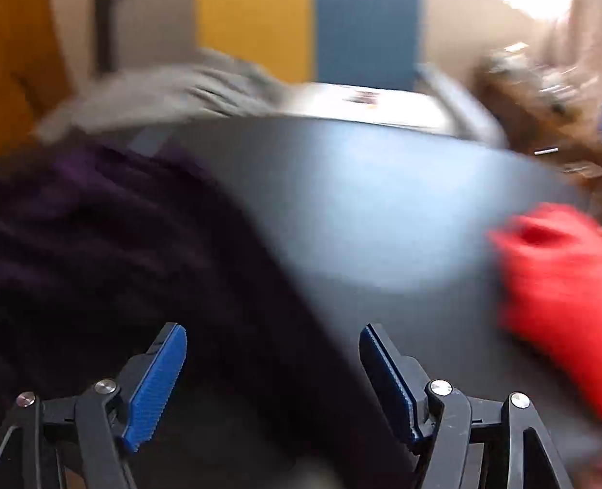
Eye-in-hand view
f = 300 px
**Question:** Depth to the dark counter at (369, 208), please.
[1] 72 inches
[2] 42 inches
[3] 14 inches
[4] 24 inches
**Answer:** [3]

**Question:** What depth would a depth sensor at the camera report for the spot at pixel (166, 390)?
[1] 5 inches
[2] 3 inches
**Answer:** [2]

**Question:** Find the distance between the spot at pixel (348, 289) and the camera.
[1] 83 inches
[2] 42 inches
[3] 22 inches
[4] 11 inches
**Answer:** [4]

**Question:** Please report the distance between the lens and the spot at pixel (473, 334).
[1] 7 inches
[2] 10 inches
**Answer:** [2]

